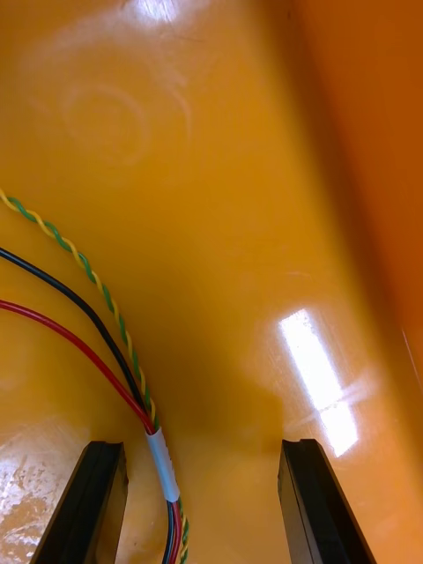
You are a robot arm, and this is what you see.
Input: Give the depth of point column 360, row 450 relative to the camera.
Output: 0.119 m from the camera.
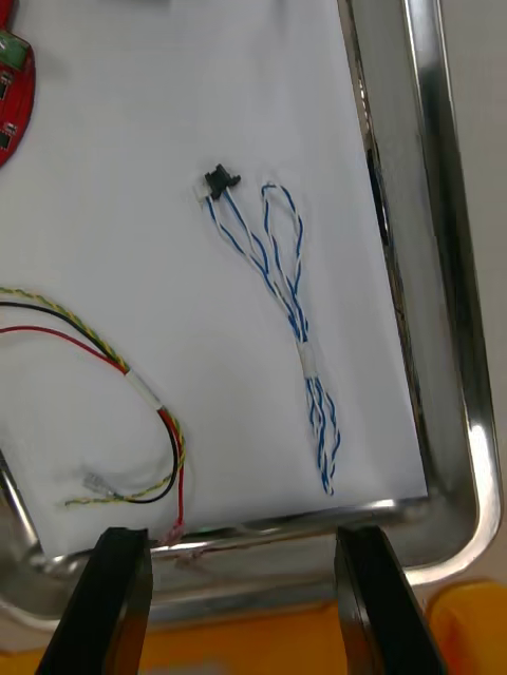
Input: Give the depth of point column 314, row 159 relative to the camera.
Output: 0.170 m from the camera.
